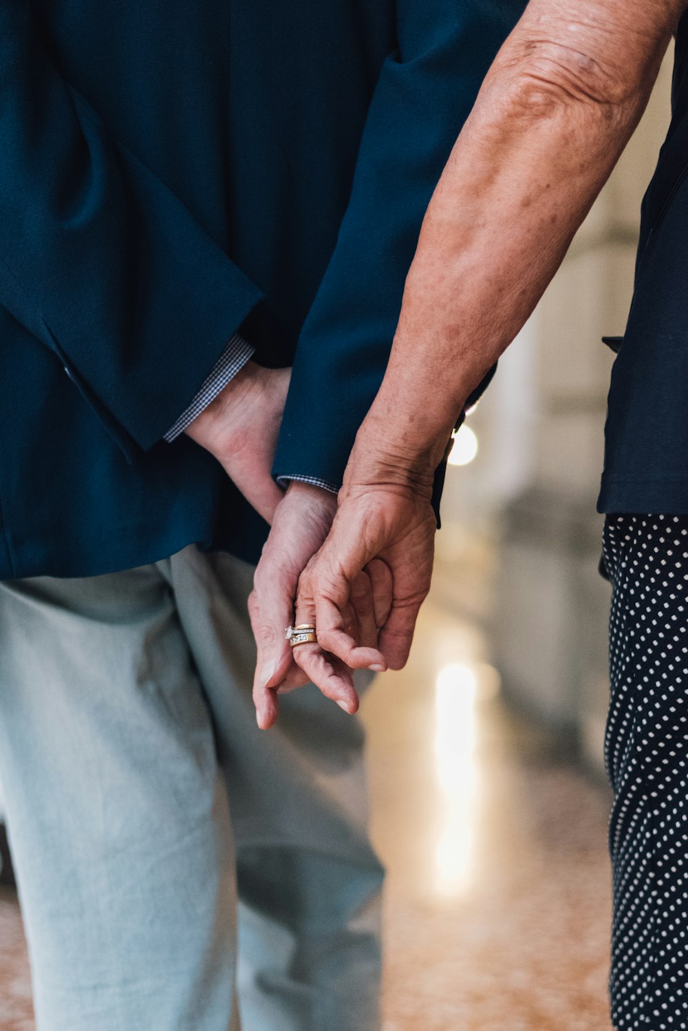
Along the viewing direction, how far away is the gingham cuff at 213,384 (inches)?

41.0 inches

